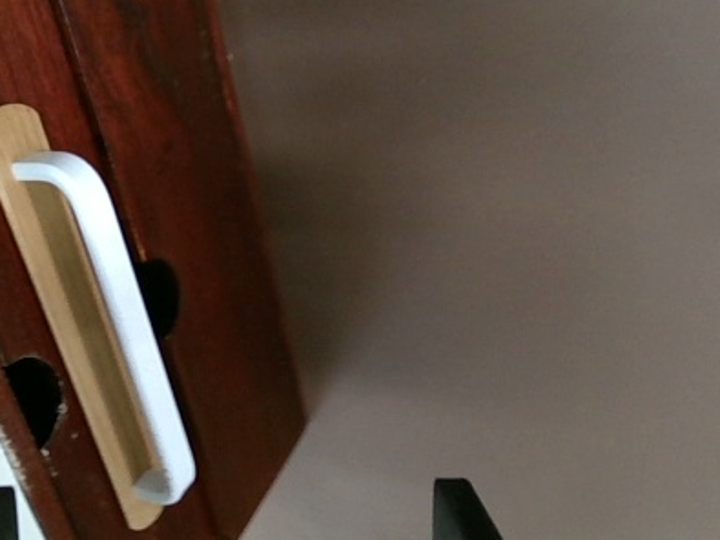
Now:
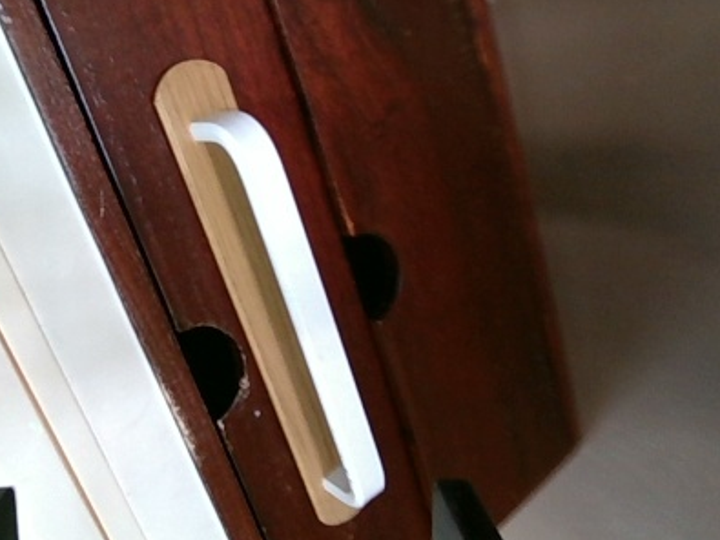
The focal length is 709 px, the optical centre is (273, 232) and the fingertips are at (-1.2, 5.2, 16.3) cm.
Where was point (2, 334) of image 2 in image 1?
out of view
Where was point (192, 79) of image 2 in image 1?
[12, 122]
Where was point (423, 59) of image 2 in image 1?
[187, 105]
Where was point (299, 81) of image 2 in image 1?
[98, 124]
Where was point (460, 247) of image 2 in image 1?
[219, 266]
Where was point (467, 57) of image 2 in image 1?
[218, 104]
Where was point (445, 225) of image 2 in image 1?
[209, 248]
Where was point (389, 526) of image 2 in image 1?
[181, 521]
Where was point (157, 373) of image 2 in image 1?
out of view
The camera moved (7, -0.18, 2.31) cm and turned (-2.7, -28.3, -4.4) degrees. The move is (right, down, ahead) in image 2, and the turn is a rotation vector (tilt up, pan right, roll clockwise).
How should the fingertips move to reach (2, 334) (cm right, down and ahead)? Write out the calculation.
Same point in image 1: out of view, so can't triangulate
Estimated depth ≈ 22.9 cm
Right of the camera = (x - centre x) · depth / focal length = (2 - 273) · 22.9 / 709 = -8.8 cm
Down from the camera = (y - centre y) · depth / focal length = (334 - 232) · 22.9 / 709 = 3.3 cm
From the fingertips = (right, down, depth) - fingertips = (-8.8, 3.3, 22.9) - (-1.2, 5.2, 16.3) = (-7.6, -1.9, 6.6) cm
Between the fingers? no
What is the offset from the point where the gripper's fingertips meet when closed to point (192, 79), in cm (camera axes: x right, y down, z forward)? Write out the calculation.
Same point in image 1: (12, 122)
Lens distortion: small
With the camera's turn undone = (12, 122) rotated by (2.7, 28.3, 4.4) degrees = (383, 88)
Disparity in x = 383 - 192 = 191 px
Pixels from centre = 383 - 273 = 110 px
Depth = (focal length · move right - pixels from centre · move ahead) / disparity = (709 · 7 - 110 · 2.31) / 191 = (4963 - 254.1) / 191 = 4708.9 / 191 = 24.7 cm
Right of the camera = (x - centre x) · depth / focal length = (192 - 273) · 24.7 / 709 = -2.8 cm
Down from the camera = (y - centre y) · depth / focal length = (79 - 232) · 24.7 / 709 = -5.3 cm
From the fingertips = (right, down, depth) - fingertips = (-2.8, -5.3, 24.7) - (-1.2, 5.2, 16.3) = (-1.6, -10.5, 8.4) cm
Between the fingers? no
